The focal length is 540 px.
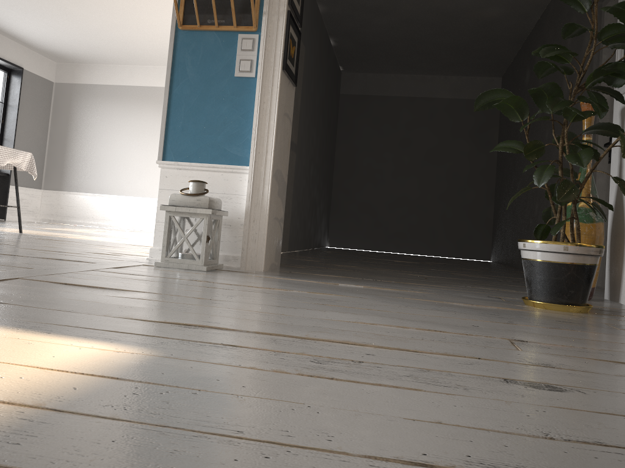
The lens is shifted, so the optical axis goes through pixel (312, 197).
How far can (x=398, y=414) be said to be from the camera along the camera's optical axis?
0.79 m

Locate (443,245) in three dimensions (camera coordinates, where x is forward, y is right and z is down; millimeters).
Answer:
(8766, 2125, 792)

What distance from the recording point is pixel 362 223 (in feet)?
29.5

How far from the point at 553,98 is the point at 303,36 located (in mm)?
3897

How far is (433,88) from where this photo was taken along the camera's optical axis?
8.98 meters

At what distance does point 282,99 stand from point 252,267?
3.29 ft

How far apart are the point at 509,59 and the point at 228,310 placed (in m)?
7.45

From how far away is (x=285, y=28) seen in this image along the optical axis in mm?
3157

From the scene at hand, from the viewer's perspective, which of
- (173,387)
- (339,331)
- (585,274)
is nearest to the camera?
(173,387)

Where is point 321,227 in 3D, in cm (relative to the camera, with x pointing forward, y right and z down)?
(825, 14, 47)

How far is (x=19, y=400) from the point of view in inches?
28.2

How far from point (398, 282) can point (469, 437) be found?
2.41m

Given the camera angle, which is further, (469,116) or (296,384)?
(469,116)

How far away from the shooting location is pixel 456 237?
344 inches

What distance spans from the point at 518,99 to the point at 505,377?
1.71m

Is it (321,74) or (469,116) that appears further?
(469,116)

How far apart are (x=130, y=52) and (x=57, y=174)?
8.96 ft

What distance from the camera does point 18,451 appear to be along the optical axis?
57cm

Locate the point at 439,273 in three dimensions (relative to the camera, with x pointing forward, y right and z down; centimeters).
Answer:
(422, 99, 60)

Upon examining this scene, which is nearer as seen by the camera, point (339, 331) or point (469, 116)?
point (339, 331)

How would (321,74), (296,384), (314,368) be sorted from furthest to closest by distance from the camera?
(321,74) → (314,368) → (296,384)

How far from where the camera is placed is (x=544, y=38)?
6.09m

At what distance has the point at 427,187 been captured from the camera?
29.1 ft
